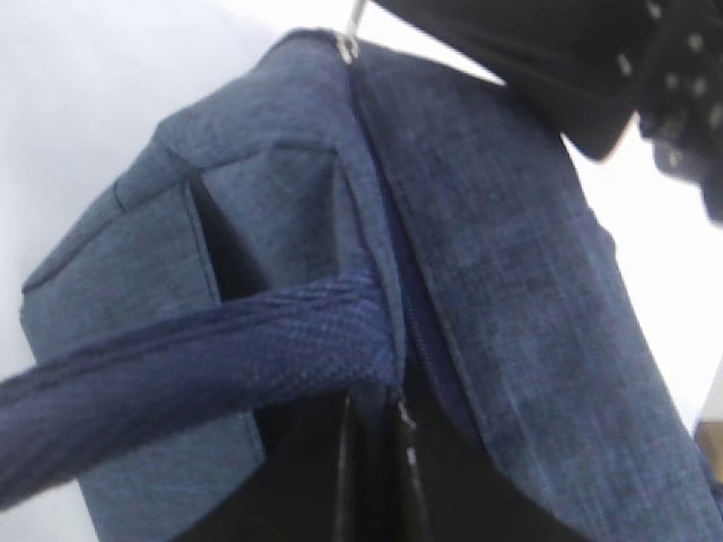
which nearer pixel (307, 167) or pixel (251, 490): pixel (251, 490)
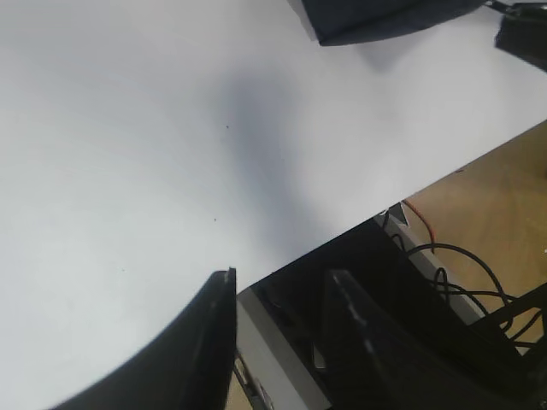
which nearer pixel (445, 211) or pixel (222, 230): pixel (222, 230)
